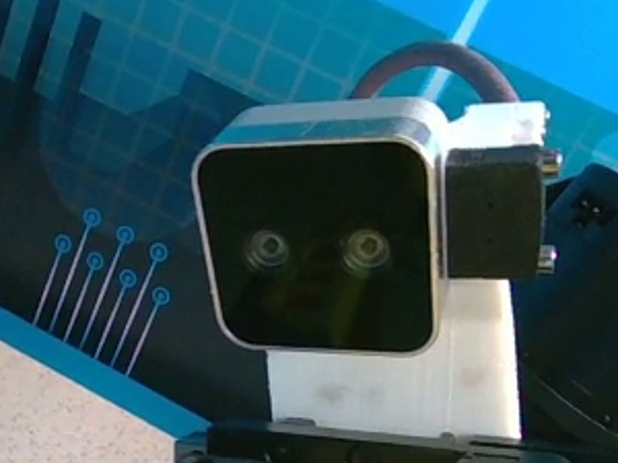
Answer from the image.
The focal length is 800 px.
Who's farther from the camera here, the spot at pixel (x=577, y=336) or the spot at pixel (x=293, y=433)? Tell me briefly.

It would be the spot at pixel (x=577, y=336).

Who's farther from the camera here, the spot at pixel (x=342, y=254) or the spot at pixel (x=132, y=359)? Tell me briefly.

It would be the spot at pixel (x=132, y=359).

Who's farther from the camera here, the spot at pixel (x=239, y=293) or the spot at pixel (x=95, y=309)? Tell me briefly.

It would be the spot at pixel (x=95, y=309).

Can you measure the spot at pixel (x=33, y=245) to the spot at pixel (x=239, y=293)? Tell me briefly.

Estimated: 67.3 cm.

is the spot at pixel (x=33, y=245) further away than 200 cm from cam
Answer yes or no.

no

